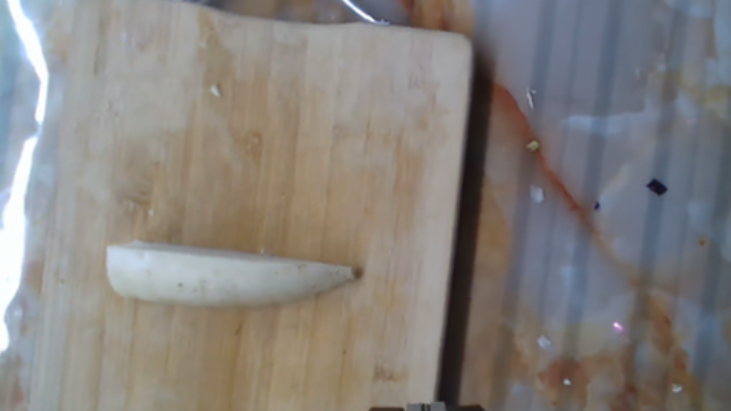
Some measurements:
<question>Tell me whether the radish needs to go down or up in the image to reach the board at pixel (252,123).</question>
<answer>up</answer>
<question>Is the radish narrow enough to fit between gripper fingers that open to 60 millimeters? Answer yes or no.</question>
<answer>yes</answer>
